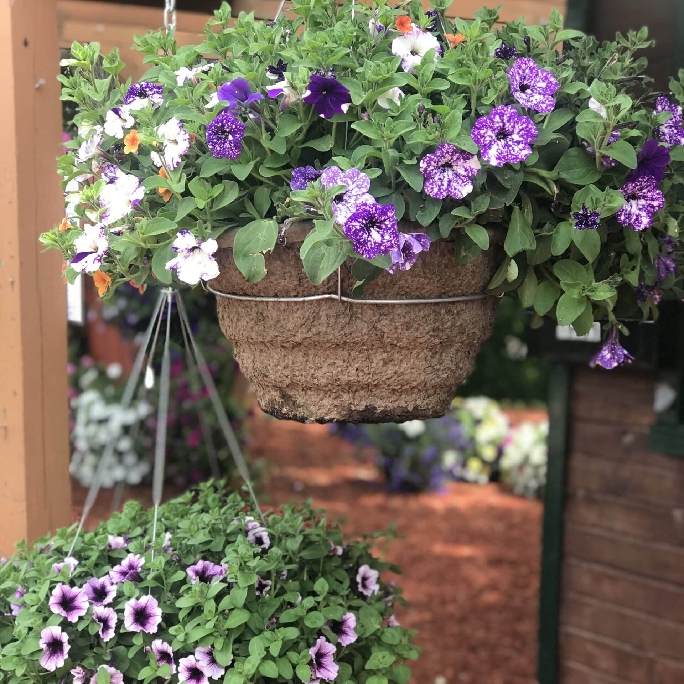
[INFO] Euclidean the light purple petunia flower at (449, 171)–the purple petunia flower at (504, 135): 0.07 meters
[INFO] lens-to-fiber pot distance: 1.21 meters
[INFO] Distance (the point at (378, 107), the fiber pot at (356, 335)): 0.24 meters
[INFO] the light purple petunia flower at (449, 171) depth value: 1.13 meters
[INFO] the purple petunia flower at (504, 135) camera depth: 1.12 meters
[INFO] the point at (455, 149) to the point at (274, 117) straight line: 0.20 meters
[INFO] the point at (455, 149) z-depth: 1.12 meters
